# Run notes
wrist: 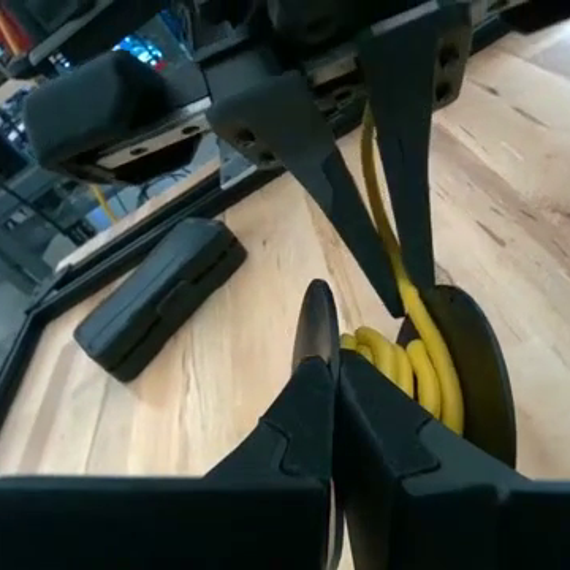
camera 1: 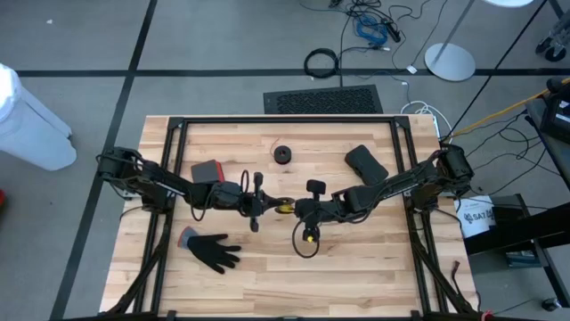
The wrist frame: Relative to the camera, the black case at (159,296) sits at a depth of forty-two centimetres.
